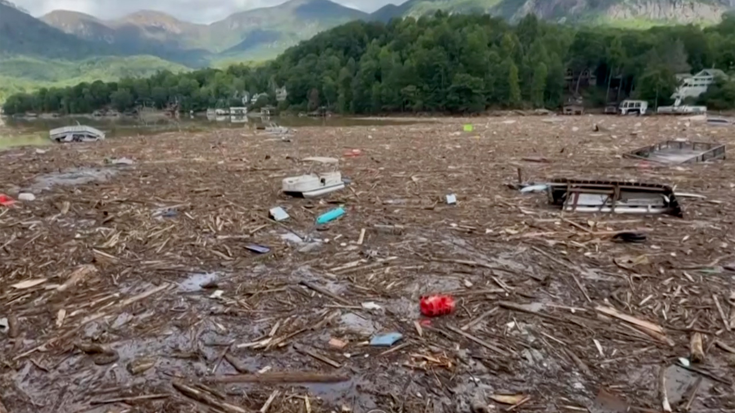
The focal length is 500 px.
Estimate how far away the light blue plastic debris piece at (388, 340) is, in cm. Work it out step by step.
Opposite edges: (369, 343), (402, 336)
Actual size ≈ 28.5 cm
Size in pixels = √((402 - 369)² + (343 - 336)²) = 34 px
Distance = focal length × actual size / size in pixels = 500 × 28.5 / 34 = 419.1 cm
